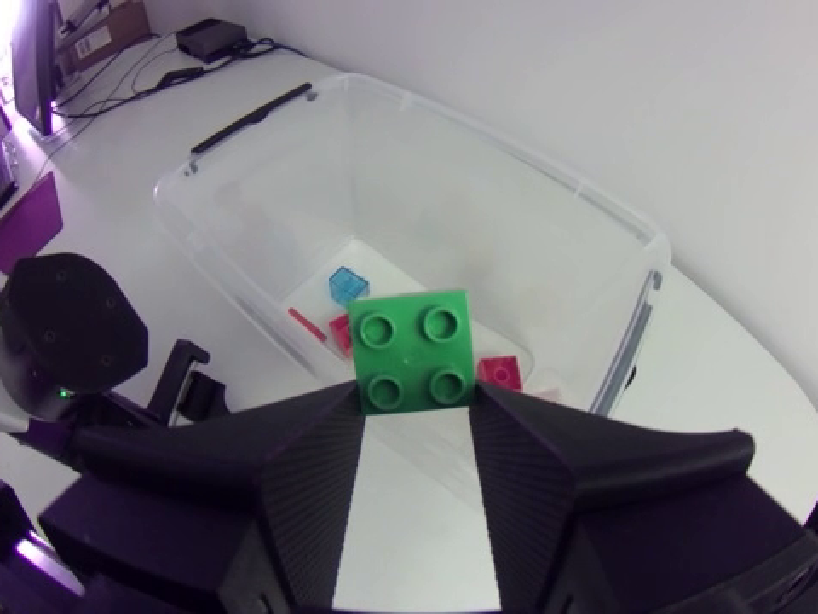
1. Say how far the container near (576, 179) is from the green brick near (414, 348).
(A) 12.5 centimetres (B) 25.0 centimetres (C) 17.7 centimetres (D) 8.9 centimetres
(C) 17.7 centimetres
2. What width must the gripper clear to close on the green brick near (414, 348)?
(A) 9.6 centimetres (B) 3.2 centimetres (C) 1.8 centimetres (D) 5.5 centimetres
(B) 3.2 centimetres
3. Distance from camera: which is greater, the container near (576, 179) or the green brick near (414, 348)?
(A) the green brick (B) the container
(B) the container
